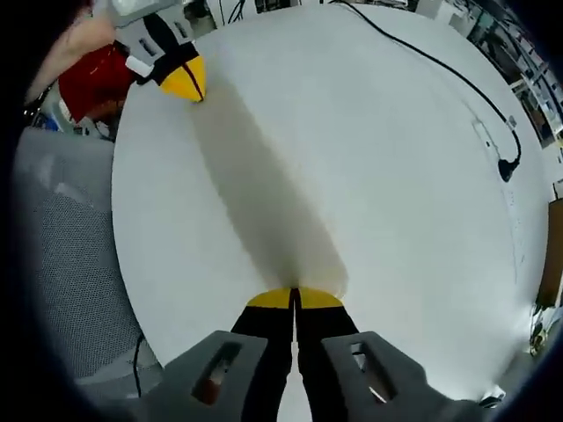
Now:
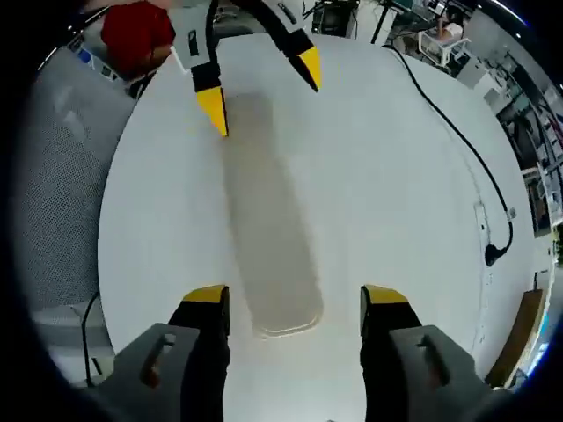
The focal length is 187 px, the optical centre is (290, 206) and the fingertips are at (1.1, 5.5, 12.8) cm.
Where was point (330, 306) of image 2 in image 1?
[353, 270]
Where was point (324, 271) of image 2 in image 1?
[335, 234]
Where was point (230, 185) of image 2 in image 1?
[213, 166]
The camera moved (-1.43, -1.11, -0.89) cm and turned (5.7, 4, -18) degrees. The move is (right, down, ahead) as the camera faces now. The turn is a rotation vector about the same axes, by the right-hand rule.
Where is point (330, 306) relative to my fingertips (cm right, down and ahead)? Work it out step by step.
Match in image 1: (353, 270)
Lens distortion: too large to triangulate
Estimated depth ≈ 15.2 cm
Right of the camera ≈ 3.7 cm
Down from the camera ≈ 9.3 cm
Offset = (right, down, depth) − fingertips = (3.7, 9.3, 15.2) − (1.1, 5.5, 12.8) = (2.6, 3.8, 2.4) cm
Between the fingers? no
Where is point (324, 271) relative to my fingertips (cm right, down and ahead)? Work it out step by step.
Match in image 1: (335, 234)
Lens distortion: too large to triangulate
Estimated depth ≈ 16.2 cm
Right of the camera ≈ 3.1 cm
Down from the camera ≈ 6.0 cm
Offset = (right, down, depth) − fingertips = (3.1, 6.0, 16.2) − (1.1, 5.5, 12.8) = (2.0, 0.5, 3.4) cm
Between the fingers? no
